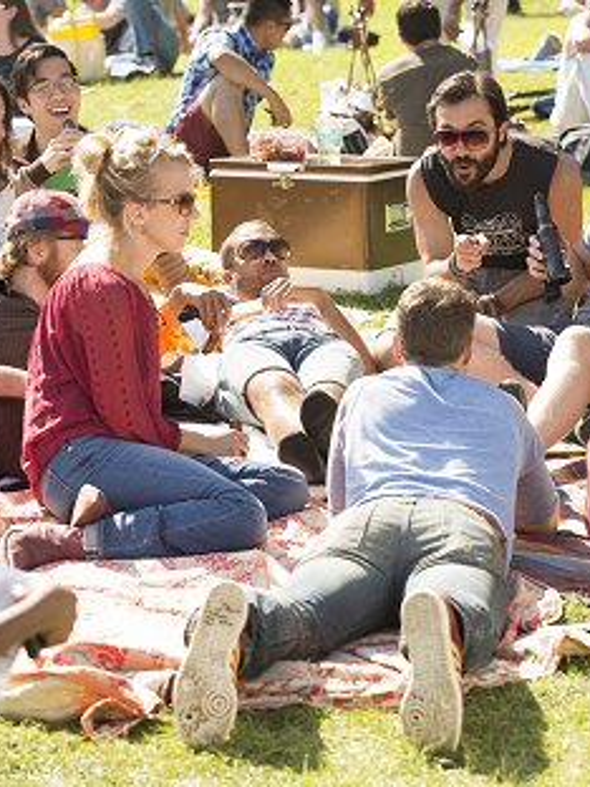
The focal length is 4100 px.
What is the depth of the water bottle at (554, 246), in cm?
1429.7
